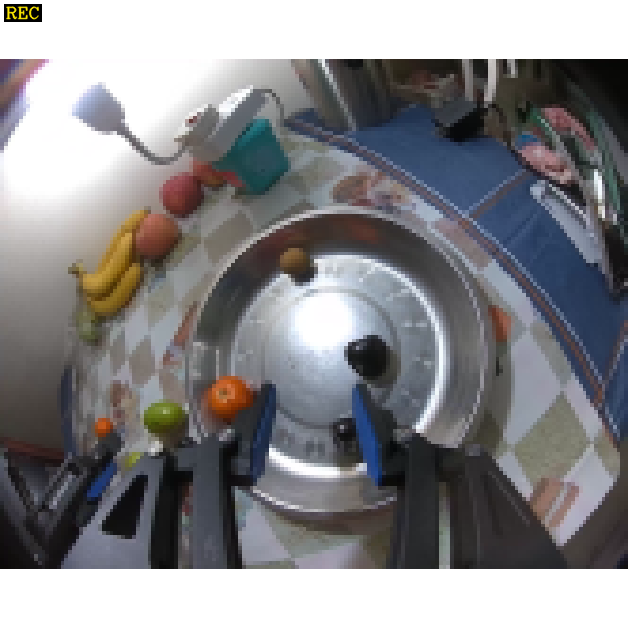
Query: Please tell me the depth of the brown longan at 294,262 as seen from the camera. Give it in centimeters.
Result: 19.5 centimetres
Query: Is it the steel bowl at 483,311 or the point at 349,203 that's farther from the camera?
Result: the point at 349,203
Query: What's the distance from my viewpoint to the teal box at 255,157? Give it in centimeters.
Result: 22.4 centimetres
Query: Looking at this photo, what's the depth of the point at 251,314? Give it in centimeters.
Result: 21.5 centimetres
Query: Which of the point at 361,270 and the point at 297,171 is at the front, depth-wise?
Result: the point at 361,270
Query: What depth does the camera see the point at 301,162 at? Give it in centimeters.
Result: 26.6 centimetres
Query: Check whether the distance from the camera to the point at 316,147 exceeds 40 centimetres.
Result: no
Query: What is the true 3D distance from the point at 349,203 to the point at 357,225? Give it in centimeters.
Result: 5.8 centimetres
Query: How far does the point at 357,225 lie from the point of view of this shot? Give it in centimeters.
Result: 17.6 centimetres
